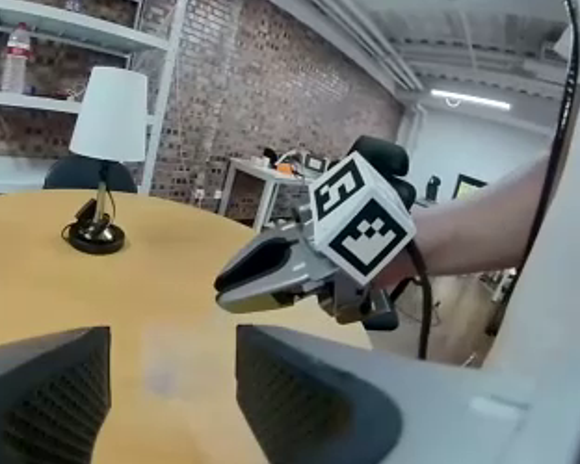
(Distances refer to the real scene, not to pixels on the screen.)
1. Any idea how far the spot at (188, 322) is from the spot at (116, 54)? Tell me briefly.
About 194.8 cm, straight-line.
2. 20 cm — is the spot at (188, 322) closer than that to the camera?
no
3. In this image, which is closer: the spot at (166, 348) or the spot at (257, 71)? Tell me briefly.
The spot at (166, 348), I think.
